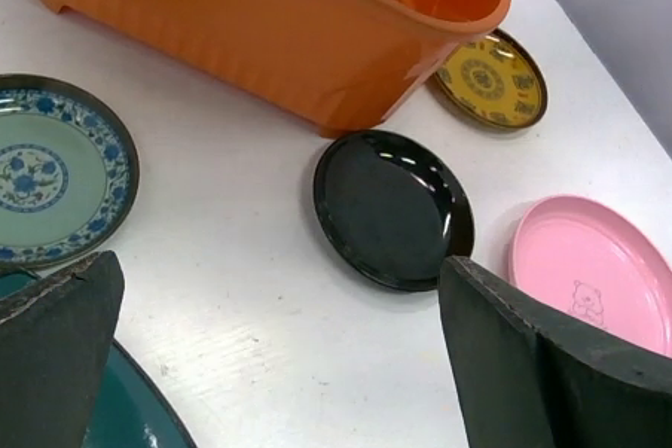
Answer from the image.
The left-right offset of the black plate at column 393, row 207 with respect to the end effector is 0.085 m to the right.
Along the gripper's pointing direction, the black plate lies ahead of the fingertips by 0.231 m.
